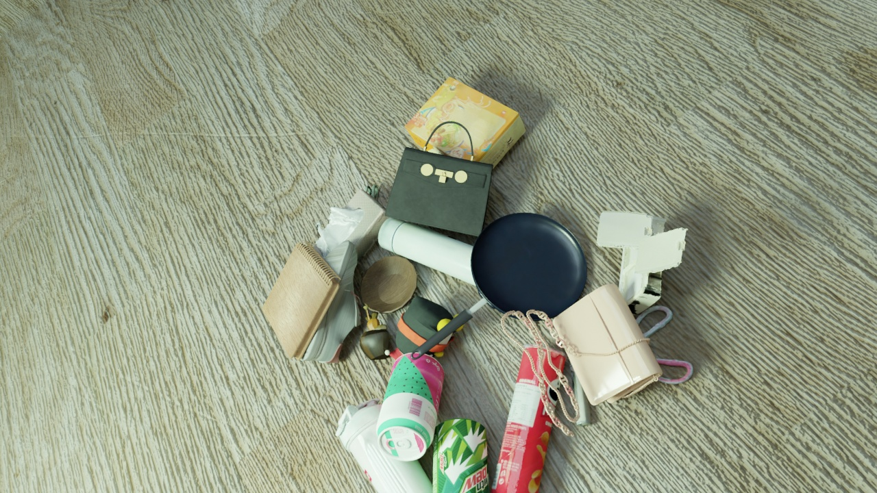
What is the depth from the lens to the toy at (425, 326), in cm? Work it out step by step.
Edges: (395, 334), (454, 334)
Real size across the view: about 10.2 cm
Size in pixels = 454 - 395 = 59 px
Focal length: about 630 px
Depth = focal length * real size / size in pixels = 630 * 10.2 / 59 = 108.9 cm
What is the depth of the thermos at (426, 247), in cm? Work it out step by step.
Edges: (379, 228), (471, 265)
Real size across the view: about 18.2 cm
Size in pixels = sqrt((471 - 379)^2 + (265 - 228)^2) = 99 px
Depth = focal length * real size / size in pixels = 630 * 18.2 / 99 = 115.8 cm
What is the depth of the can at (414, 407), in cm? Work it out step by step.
Edges: (423, 354), (398, 460)
Real size across the view: about 17.4 cm
Size in pixels = sqrt((423 - 398)^2 + (460 - 354)^2) = 109 px
Depth = focal length * real size / size in pixels = 630 * 17.4 / 109 = 100.6 cm
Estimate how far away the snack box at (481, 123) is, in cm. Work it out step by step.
Edges: (423, 104), (509, 150)
Real size across the view: about 19.5 cm
Size in pixels = sqrt((509 - 423)^2 + (150 - 104)^2) = 98 px
Depth = focal length * real size / size in pixels = 630 * 19.5 / 98 = 125.4 cm
